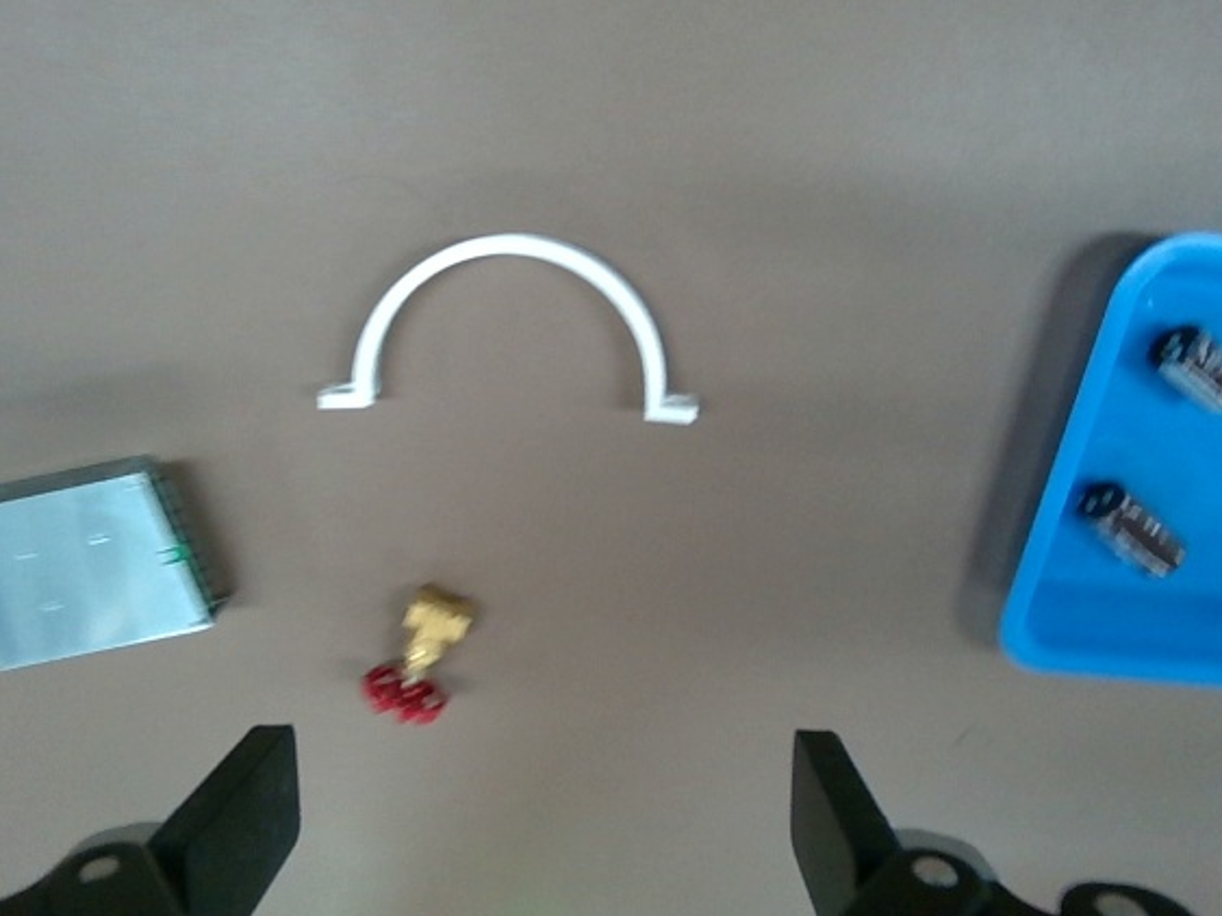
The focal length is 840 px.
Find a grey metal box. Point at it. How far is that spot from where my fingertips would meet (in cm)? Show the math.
Where the fingertips would meet: at (544, 774), depth ~ 16.4 cm
Grey metal box: at (66, 565), depth ~ 45.5 cm
Forward = object depth - fingertip depth = 45.5 - 16.4 = 29.1 cm
Right of the fingertips ~ -27.9 cm
Down from the fingertips ~ -0.3 cm
Total distance = sqrt(forward**2 + right**2 + down**2) = sqrt(29.1**2 + (-27.9)**2 + (-0.3)**2) = 40.3 cm
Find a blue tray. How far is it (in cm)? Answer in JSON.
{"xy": [1084, 611], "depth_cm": 53.0}
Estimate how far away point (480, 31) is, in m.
0.401
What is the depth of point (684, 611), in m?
0.525
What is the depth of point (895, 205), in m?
0.438
